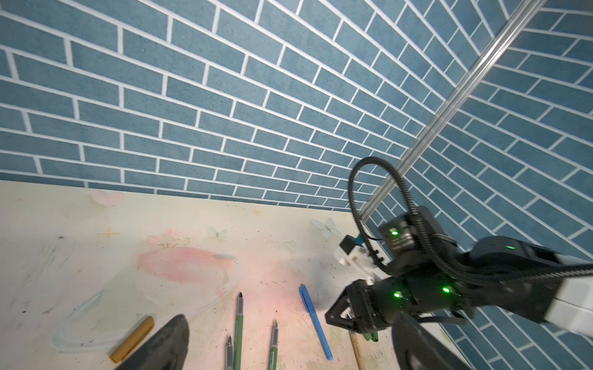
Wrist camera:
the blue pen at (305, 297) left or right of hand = Right
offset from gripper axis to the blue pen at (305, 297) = Right: 35 millimeters, down: 295 millimeters
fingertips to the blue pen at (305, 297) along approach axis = 249 millimeters
